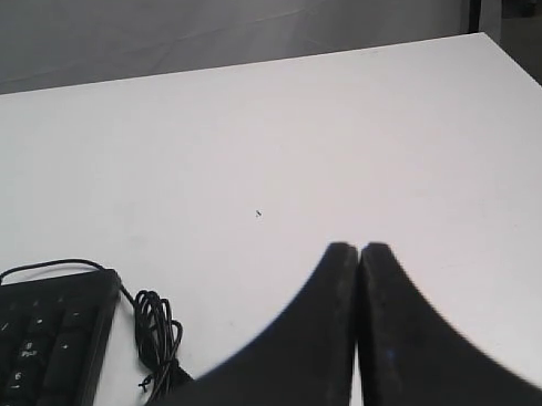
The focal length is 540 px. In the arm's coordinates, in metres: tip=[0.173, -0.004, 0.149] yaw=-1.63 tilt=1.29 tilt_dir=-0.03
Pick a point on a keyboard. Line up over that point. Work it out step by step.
Keyboard: pixel (42, 352)
Where the gripper would land: below the picture
Gap right in the picture ~ -0.188 m
Gap up in the picture ~ 0.110 m
Picture right, in the arm's axes = (cos(yaw), sin(yaw)) = (cos(-1.63), sin(-1.63)) = (-0.059, -0.998)
Picture up, in the arm's axes = (-sin(yaw), cos(yaw)) = (0.998, -0.059)
Move = gap right * picture right + gap up * picture up = -0.188 * (-0.059, -0.998) + 0.110 * (0.998, -0.059) = (0.121, 0.181) m
Target = tip + move = (0.173, -0.004) + (0.121, 0.181) = (0.294, 0.177) m
Distance to move = sqrt(0.121**2 + 0.181**2) = 0.218 m
Lined up to begin with (within 0.02 m)? 0.218 >= 0.02, so no
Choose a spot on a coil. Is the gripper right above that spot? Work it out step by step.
Coil: pixel (159, 341)
Where the gripper would land: below the picture
Gap right in the picture ~ -0.130 m
Gap up in the picture ~ 0.127 m
Picture right, in the arm's axes = (cos(yaw), sin(yaw)) = (cos(-1.63), sin(-1.63)) = (-0.059, -0.998)
Picture up, in the arm's axes = (-sin(yaw), cos(yaw)) = (0.998, -0.059)
Move = gap right * picture right + gap up * picture up = -0.130 * (-0.059, -0.998) + 0.127 * (0.998, -0.059) = (0.134, 0.122) m
Target = tip + move = (0.173, -0.004) + (0.134, 0.122) = (0.307, 0.118) m
Distance to move = sqrt(0.134**2 + 0.122**2) = 0.181 m
Lined up (within 0.02 m)? 0.181 >= 0.02, so no
